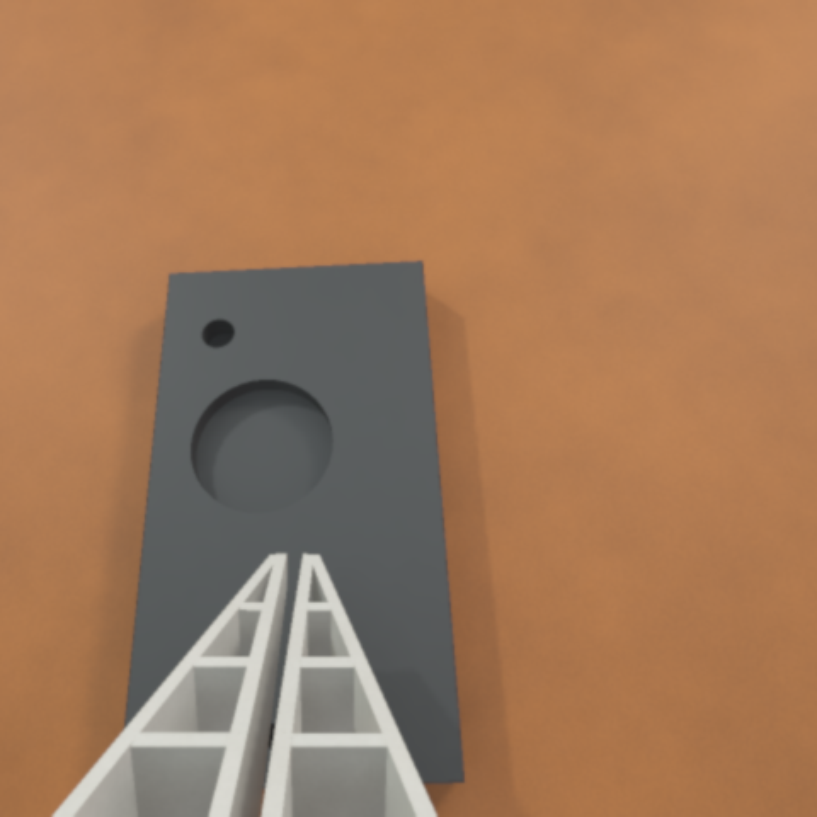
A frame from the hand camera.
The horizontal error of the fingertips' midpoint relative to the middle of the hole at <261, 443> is 3.6cm.
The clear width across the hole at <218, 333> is 0.9cm.
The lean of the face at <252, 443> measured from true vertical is 90 degrees.
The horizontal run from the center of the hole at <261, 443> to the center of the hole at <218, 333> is 3.4cm.
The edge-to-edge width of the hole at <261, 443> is 3.5cm.
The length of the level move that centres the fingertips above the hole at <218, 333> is 7.0cm.
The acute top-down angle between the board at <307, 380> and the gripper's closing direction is 88 degrees.
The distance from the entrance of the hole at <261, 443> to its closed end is 0.6cm.
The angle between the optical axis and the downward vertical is 24 degrees.
